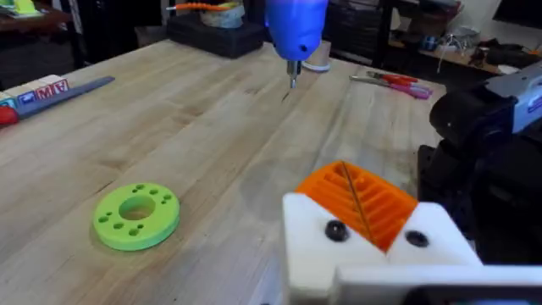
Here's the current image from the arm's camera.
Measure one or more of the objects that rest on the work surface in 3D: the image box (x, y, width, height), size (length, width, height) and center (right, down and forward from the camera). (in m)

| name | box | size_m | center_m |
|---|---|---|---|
| green plastic disc | [93, 183, 87, 68] | [0.084, 0.084, 0.019] | [-0.147, 0.073, 0.341] |

